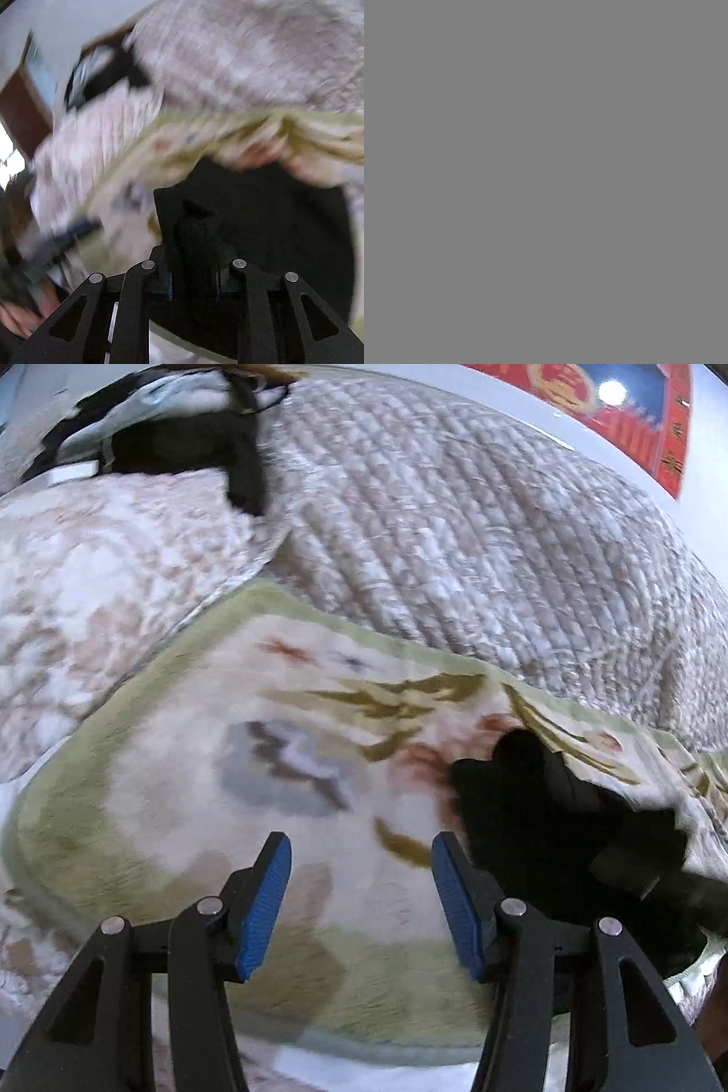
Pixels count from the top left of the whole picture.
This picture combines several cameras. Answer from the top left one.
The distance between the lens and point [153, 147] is 41.4 cm.
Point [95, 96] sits 50.6 cm from the camera.
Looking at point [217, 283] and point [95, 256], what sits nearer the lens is point [217, 283].
